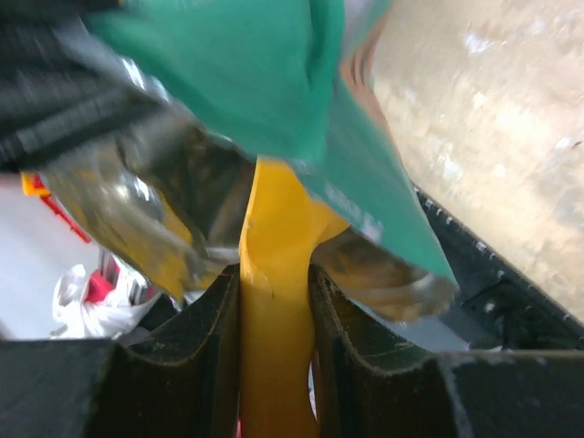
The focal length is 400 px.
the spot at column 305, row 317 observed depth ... 4.6 inches.
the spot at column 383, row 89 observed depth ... 15.3 inches.
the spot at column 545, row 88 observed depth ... 12.6 inches.
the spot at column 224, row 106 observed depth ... 3.5 inches.
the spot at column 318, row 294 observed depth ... 4.4 inches.
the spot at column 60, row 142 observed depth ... 4.6 inches.
